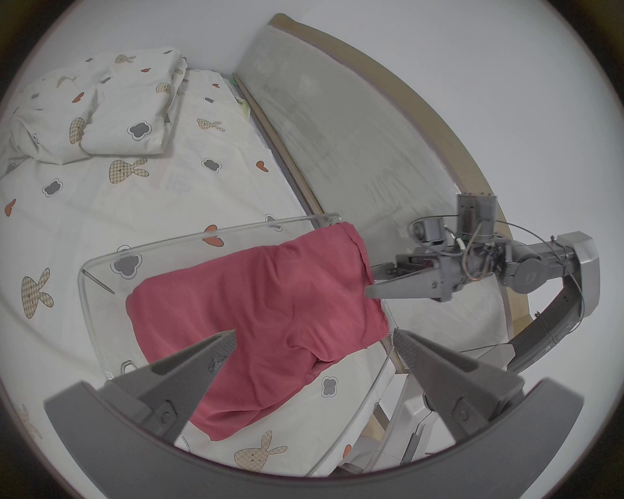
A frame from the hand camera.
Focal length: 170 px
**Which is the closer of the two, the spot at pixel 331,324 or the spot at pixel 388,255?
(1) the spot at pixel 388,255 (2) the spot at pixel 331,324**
(2) the spot at pixel 331,324

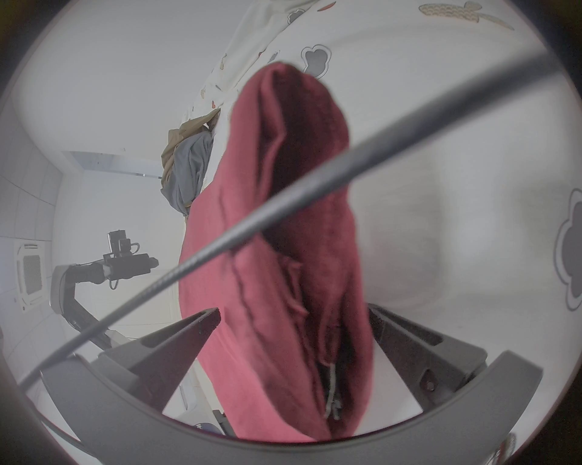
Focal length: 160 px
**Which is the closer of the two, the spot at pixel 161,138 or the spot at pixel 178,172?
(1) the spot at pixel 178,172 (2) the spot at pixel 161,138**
(1) the spot at pixel 178,172

